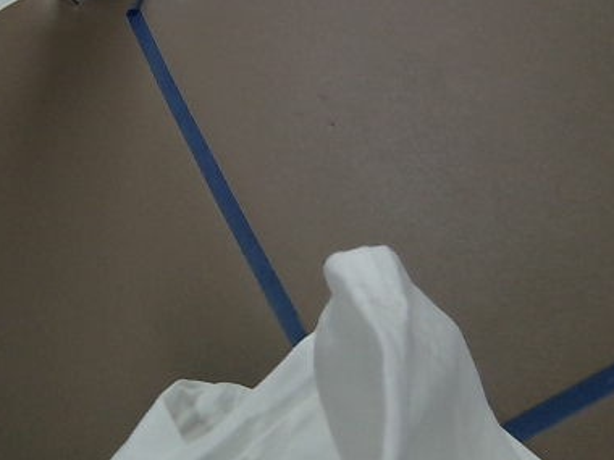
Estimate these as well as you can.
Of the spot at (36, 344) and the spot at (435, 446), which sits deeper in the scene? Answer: The spot at (36, 344)
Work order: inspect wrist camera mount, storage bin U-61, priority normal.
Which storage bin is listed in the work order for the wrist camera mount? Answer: U-61
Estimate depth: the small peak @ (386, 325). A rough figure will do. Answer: 20 cm
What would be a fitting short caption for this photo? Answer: White fabric on a taped brown surface
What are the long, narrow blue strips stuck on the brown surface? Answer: Blue tape
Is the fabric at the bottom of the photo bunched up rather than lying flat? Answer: Yes, it is bunched up into folds.
